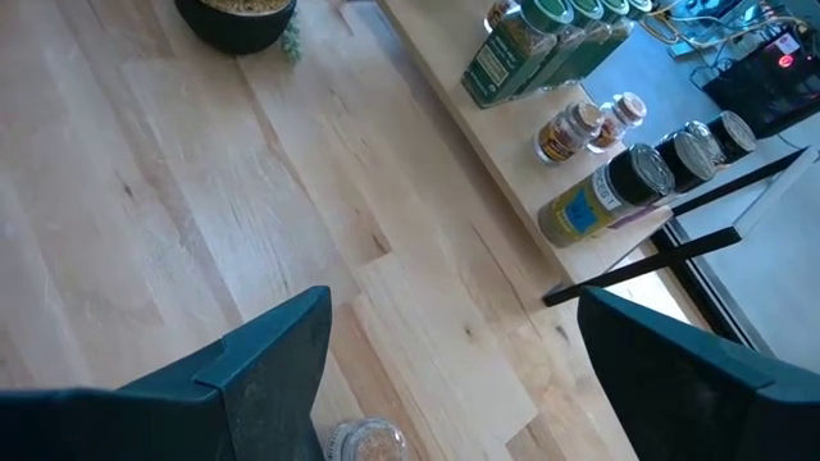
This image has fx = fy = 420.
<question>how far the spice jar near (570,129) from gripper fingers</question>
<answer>32.3 centimeters</answer>
